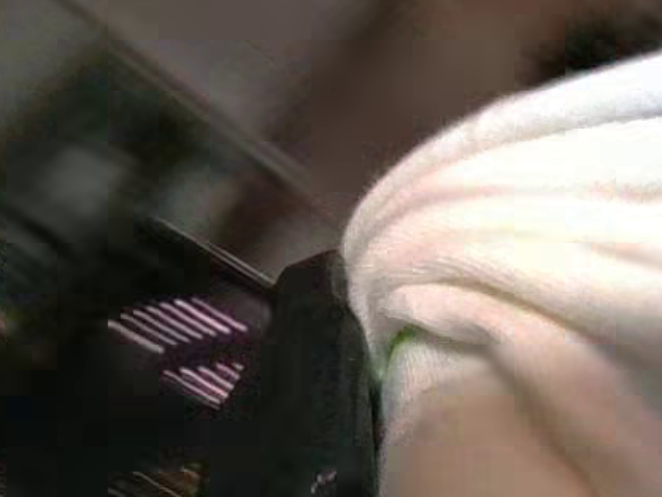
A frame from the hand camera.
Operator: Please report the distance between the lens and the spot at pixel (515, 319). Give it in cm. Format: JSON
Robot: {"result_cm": 6}
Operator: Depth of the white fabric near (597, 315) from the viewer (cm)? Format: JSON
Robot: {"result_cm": 6}
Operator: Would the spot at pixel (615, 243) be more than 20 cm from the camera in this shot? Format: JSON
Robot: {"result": false}
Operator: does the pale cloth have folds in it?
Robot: Yes, there are several soft folds running across it.
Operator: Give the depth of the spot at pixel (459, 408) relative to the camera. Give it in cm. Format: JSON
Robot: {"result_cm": 7}
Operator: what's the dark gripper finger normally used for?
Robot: It's used for gripping and holding objects.
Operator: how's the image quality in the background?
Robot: dark and blurry
